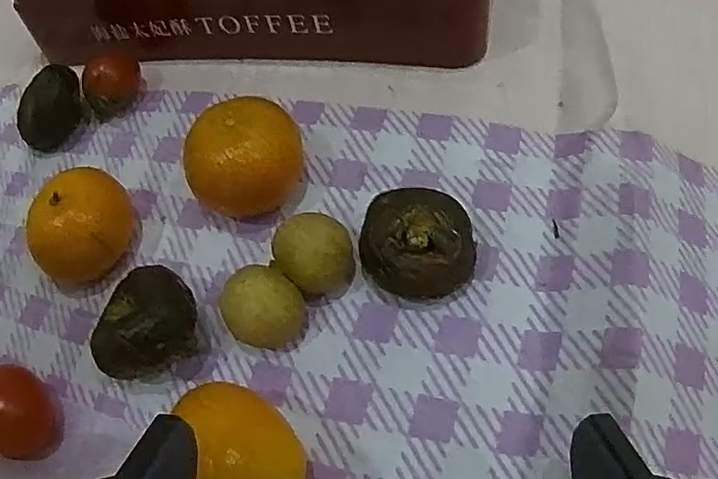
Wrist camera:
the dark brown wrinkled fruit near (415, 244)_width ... 3.4 cm
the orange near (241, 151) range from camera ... 17.5 cm
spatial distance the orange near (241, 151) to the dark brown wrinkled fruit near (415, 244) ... 6.4 cm
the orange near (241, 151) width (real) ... 4.1 cm
